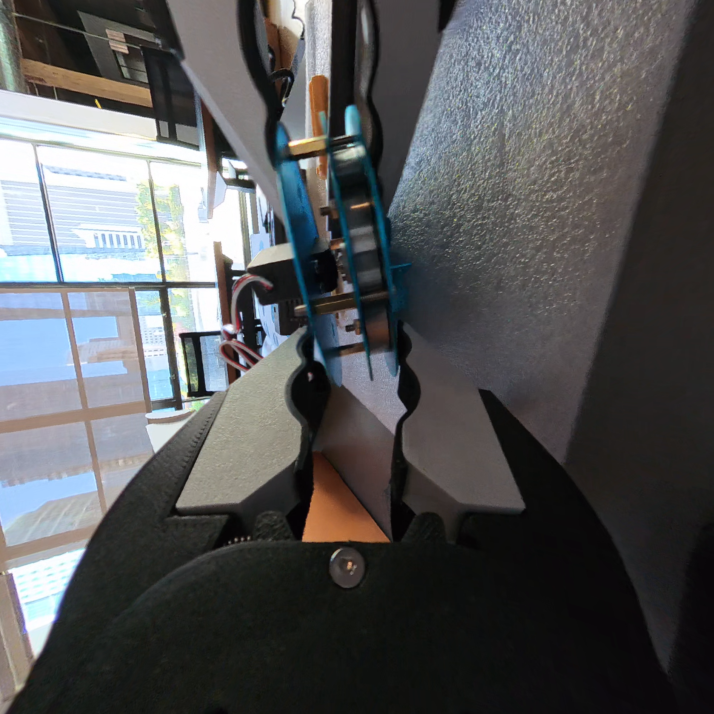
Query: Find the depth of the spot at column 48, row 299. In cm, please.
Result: about 269.1 cm
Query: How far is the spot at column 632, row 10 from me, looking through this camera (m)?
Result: about 0.075 m
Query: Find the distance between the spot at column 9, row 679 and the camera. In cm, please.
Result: about 273.6 cm
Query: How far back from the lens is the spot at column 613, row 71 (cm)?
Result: about 8.0 cm
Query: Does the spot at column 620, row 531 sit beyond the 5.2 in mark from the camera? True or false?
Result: false
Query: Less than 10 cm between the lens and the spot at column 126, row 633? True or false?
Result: true
